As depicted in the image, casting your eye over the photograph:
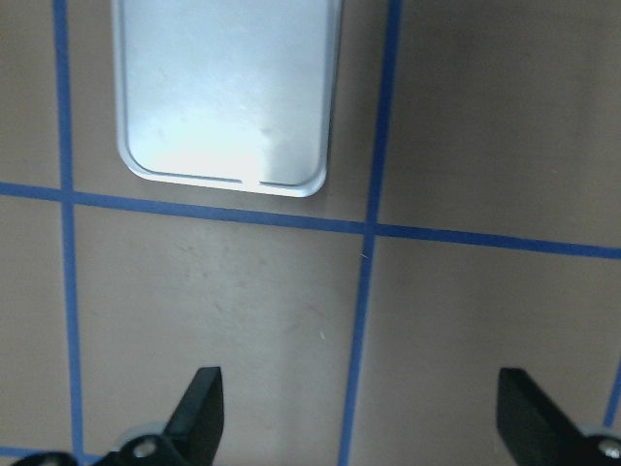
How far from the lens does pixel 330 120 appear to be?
1.176ft

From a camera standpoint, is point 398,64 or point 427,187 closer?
point 398,64

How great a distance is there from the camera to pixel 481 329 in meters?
0.417

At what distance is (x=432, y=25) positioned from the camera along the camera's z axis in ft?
1.123

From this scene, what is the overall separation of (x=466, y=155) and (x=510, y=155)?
0.037 metres

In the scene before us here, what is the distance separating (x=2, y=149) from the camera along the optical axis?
35.3 centimetres

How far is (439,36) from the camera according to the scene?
345 millimetres

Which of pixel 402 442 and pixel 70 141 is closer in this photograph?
pixel 70 141

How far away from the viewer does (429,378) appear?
429 mm

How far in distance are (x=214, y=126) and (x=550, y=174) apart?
0.276 metres

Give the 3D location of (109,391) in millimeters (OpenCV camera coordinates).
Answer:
(-194, 148, 419)

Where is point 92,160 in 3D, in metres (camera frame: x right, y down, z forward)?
(-0.179, -0.056, 0.360)

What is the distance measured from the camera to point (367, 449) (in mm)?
449

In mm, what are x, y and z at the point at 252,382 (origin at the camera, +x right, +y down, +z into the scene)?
(-61, 140, 422)

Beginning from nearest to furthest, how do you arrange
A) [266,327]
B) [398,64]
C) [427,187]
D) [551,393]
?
[398,64] → [427,187] → [266,327] → [551,393]

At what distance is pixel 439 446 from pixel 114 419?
1.034ft

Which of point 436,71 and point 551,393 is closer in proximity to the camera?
point 436,71

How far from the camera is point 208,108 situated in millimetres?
343

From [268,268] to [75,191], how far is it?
168 millimetres

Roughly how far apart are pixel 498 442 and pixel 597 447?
1.346 feet

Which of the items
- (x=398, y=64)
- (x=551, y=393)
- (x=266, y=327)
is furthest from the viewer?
(x=551, y=393)

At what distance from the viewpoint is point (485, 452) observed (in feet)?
1.497

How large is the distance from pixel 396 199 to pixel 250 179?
12.1 centimetres
